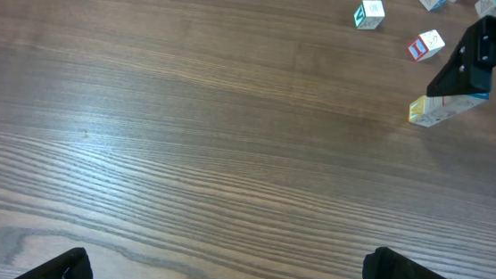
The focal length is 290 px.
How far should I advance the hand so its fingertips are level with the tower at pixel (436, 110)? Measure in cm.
29.7 centimetres
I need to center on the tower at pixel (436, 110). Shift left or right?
right
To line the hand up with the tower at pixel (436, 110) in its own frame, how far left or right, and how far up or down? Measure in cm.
26.8 centimetres right; 3.3 centimetres down
